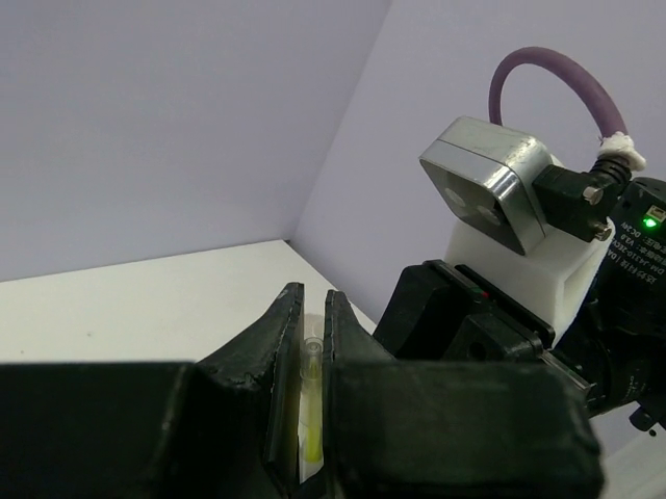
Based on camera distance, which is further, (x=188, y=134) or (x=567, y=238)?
(x=188, y=134)

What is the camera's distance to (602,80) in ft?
2.059

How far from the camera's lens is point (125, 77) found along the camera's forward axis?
0.552 meters

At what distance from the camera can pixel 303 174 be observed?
96.1 centimetres

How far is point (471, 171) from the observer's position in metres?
0.127

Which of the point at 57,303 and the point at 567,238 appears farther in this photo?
the point at 57,303

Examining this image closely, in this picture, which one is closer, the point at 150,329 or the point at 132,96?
the point at 132,96

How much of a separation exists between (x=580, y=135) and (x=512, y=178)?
654 mm

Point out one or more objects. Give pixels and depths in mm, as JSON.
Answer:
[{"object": "black arm housing", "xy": [626, 242], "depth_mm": 172}, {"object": "green indicator light", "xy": [652, 220], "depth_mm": 165}]

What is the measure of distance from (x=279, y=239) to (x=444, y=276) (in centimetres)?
91.5

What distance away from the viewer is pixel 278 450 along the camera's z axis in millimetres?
68

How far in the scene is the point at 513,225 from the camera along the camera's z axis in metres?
0.127

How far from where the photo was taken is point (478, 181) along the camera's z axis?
123mm

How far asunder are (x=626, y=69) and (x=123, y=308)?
33.61 inches

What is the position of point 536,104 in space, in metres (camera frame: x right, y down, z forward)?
(0.343, -0.251, 0.683)

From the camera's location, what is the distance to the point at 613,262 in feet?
0.581

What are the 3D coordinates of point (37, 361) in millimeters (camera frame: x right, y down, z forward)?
(-377, 138, 516)

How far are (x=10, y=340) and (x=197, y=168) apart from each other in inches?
15.00
